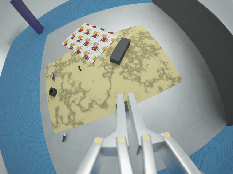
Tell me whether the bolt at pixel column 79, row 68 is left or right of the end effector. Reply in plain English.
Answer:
Horizontally, the bolt at pixel column 79, row 68 is offset from the gripper to the left.
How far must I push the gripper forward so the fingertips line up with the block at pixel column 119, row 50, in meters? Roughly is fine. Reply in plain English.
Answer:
Moving straight along its axis, the tool tip reaches the level of the block at pixel column 119, row 50 after 0.32 meters.
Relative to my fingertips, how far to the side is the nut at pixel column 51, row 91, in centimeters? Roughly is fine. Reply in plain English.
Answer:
To line the gripper up with the nut at pixel column 51, row 91, it needs to move 32 centimeters left.
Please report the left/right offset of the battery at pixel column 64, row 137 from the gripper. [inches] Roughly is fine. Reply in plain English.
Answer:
Measured sideways from the fingers, the position of the battery at pixel column 64, row 137 is 9 inches left.
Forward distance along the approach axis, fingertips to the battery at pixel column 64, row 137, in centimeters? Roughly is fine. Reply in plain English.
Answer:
Along where the gripper points, the separation between its tips and the battery at pixel column 64, row 137 is 11 centimeters.
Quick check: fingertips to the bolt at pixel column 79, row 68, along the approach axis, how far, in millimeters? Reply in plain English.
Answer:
Only counting the approach direction, the bolt at pixel column 79, row 68 is forward of the fingertip plane by 318 millimeters.
